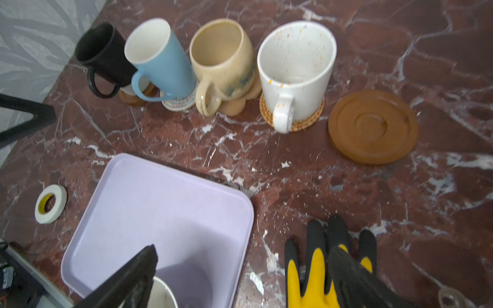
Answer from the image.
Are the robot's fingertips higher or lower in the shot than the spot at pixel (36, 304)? Higher
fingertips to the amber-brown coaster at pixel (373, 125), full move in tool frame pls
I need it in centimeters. Right 19.5 centimeters, up 1.1 centimeters, forward 17.6 centimeters
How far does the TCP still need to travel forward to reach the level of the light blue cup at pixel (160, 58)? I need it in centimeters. 23.9 centimeters
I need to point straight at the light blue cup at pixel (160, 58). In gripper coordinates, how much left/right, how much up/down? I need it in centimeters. Left 11.8 centimeters, up 9.1 centimeters
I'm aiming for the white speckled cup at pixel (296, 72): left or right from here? Right
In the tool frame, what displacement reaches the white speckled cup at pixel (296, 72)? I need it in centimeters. Right 9.5 centimeters, up 7.3 centimeters, forward 24.6 centimeters
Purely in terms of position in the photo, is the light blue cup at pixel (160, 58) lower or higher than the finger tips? Higher
